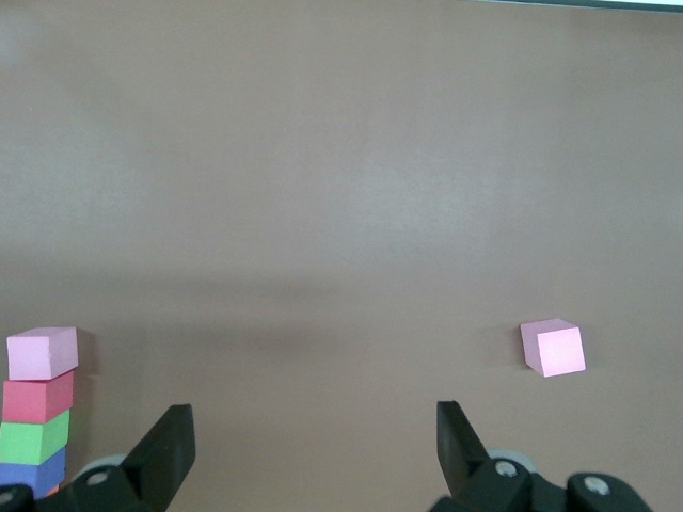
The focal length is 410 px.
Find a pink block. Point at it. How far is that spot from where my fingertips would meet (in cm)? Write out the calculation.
Where the fingertips would meet: pixel (316, 408), depth ≈ 16.4 cm
Pink block: pixel (29, 400), depth ≈ 58.1 cm
Ahead = object depth - fingertip depth = 58.1 - 16.4 = 41.7 cm
Right of the fingertips ≈ -43.6 cm
Down from the fingertips ≈ 14.3 cm
Total distance = sqrt(ahead^2 + right^2 + down^2) = sqrt(41.7^2 + (-43.6)^2 + 14.3^2) = 62.0 cm
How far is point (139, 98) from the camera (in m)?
0.612
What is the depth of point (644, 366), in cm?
62.7
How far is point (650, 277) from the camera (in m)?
0.618
